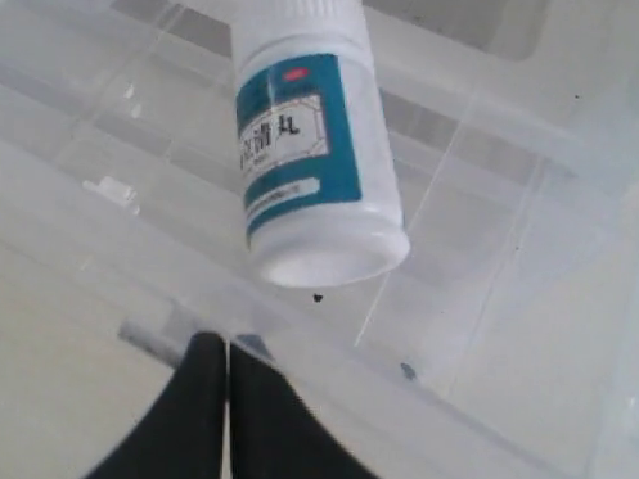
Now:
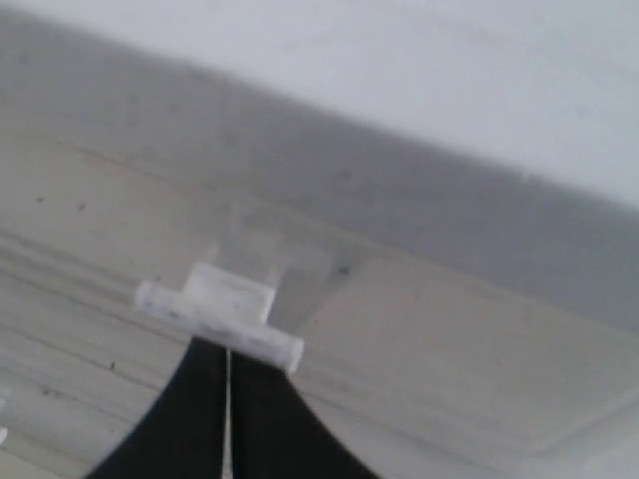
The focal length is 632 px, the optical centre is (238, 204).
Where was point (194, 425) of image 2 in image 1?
on the gripper
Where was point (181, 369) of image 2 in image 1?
on the gripper
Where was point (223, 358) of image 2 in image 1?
on the gripper
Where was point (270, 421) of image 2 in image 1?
on the gripper
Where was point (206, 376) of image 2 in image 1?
on the gripper
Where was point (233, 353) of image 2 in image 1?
on the gripper
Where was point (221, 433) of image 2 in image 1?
on the gripper
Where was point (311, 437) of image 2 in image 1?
on the gripper
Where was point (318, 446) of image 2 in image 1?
on the gripper
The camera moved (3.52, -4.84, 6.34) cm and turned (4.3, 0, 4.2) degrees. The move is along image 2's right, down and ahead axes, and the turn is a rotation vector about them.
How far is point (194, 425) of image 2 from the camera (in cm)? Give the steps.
Match in image 1: it moves with the camera, so can't triangulate
Depth ≈ 8.2 cm
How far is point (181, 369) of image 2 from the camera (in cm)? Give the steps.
Match in image 1: it moves with the camera, so can't triangulate
Depth ≈ 9.8 cm
